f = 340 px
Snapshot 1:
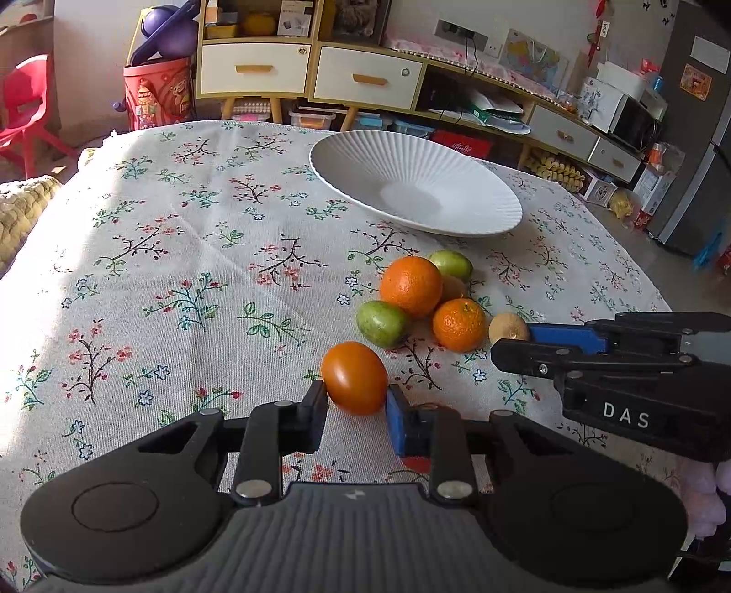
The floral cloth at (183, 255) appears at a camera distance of 8.9 in.
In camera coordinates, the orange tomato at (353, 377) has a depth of 5.7 in.
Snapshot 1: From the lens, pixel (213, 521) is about 1.9 in away.
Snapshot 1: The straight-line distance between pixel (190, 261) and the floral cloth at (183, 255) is 0.4 in.
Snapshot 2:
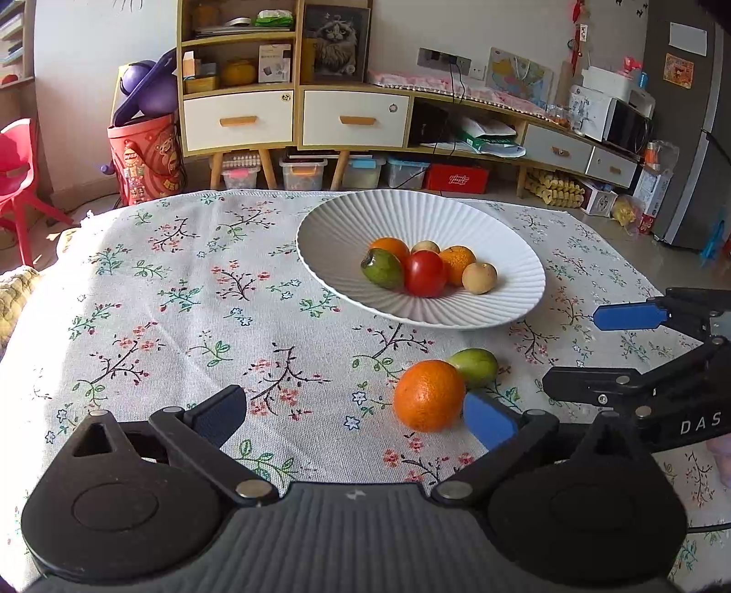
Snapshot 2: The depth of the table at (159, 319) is 9.0 in.
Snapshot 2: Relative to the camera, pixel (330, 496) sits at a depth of 2.3 in.
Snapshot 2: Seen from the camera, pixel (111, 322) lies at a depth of 8.6 in.
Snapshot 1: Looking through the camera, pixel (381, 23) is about 38.3 in away.
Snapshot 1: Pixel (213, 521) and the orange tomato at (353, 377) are 3.9 in apart.
